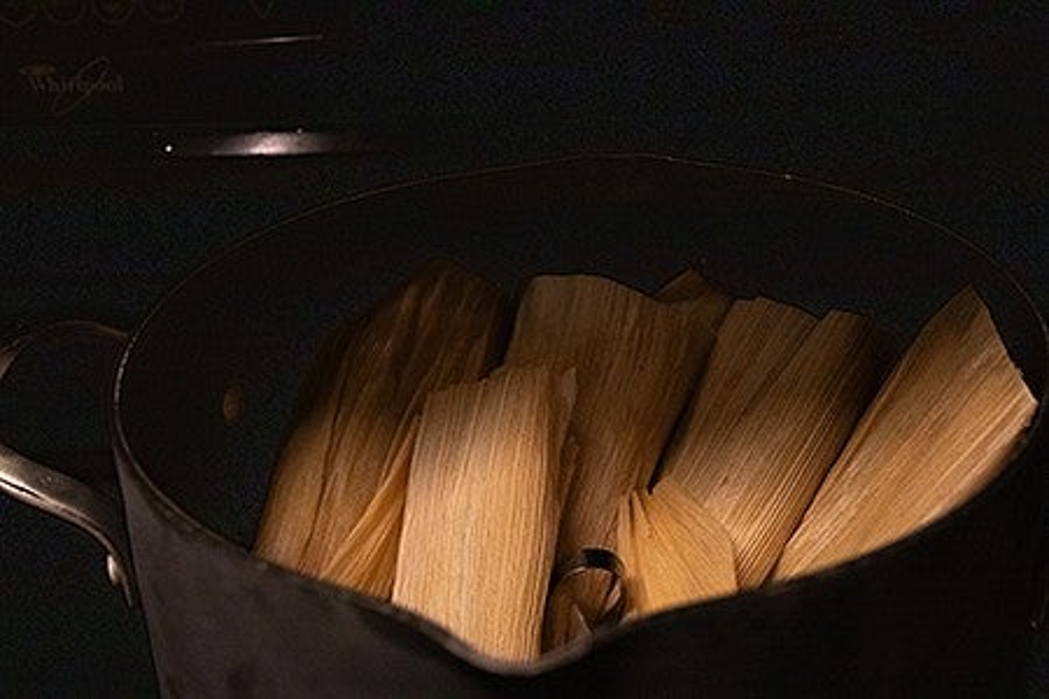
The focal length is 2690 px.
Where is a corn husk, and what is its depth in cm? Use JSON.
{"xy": [374, 408], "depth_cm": 73.2}
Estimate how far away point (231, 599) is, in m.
0.601
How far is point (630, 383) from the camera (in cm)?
73.0
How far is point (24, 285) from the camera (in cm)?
79.6
